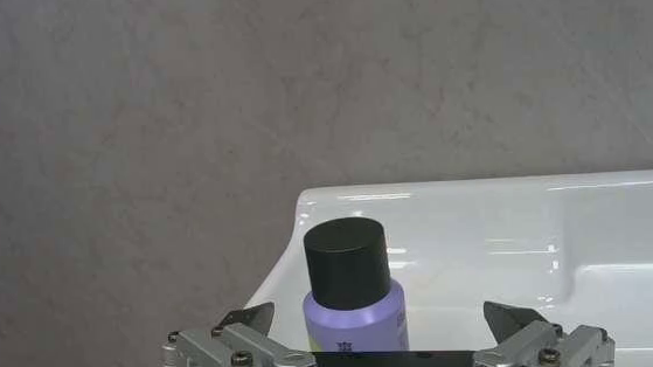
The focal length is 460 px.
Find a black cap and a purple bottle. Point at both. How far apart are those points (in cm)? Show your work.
Black cap: pixel (345, 249), depth ~ 18.9 cm
Purple bottle: pixel (355, 304), depth ~ 19.5 cm
Offset across the image ~ 2.4 cm
Depth offset = 19.5 - 18.9 = 0.6 cm
Distance = sqrt(offset across the image**2 + depth offset**2) = sqrt(2.4**2 + 0.6**2) = 2.5 cm
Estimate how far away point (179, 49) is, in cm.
39.5
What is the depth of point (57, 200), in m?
0.49
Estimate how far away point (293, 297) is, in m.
0.33
